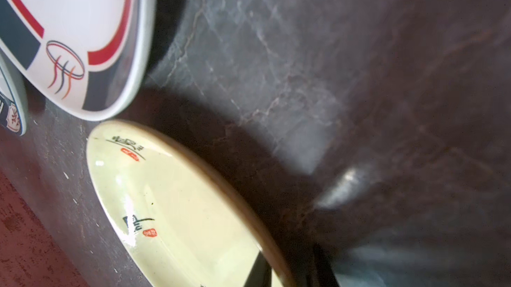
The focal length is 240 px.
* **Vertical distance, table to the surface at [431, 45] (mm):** 0
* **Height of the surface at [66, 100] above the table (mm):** 17
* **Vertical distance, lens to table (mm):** 59
